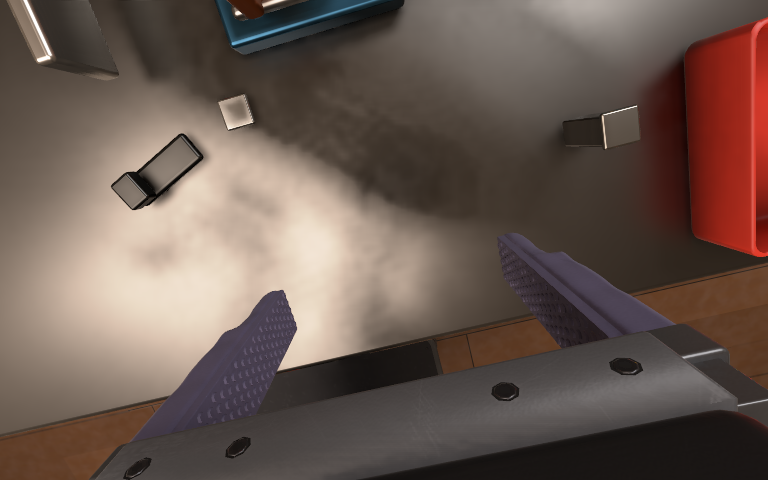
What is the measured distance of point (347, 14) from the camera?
27.0 cm

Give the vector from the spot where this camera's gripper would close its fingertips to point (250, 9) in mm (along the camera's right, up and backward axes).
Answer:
(-89, 168, -42)

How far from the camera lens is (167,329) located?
14.42 inches

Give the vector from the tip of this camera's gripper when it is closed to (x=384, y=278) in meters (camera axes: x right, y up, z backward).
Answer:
(-0.004, -0.015, -0.165)

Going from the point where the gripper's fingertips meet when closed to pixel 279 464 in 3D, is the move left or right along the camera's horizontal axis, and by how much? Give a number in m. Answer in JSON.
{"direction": "left", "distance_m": 0.022}

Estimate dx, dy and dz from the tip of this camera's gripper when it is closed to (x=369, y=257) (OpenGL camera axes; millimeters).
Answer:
(-19, 6, -159)

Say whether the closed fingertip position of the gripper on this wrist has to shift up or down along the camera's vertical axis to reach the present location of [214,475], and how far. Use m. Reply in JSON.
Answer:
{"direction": "down", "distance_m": 0.018}

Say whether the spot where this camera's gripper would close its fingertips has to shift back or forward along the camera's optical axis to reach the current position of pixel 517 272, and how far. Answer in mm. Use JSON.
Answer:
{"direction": "back", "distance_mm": 33}

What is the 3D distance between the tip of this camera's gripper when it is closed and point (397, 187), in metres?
0.158

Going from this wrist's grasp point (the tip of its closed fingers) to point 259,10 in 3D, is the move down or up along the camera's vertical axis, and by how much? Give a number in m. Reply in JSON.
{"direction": "up", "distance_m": 0.172}

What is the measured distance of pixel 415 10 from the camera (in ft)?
0.947

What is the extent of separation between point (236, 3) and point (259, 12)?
0.075ft

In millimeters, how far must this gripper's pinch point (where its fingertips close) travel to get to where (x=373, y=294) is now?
172

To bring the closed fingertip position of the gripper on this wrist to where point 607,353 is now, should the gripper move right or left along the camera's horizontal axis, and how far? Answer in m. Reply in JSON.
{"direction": "right", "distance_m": 0.036}

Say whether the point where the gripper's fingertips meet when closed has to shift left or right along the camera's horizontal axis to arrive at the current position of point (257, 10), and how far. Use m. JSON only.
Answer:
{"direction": "left", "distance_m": 0.086}

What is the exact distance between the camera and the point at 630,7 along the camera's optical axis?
286mm

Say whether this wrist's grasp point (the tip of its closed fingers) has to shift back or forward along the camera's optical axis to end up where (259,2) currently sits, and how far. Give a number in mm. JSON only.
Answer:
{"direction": "forward", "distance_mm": 46}

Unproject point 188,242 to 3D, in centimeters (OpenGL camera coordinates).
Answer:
(-18.7, -0.2, -34.2)
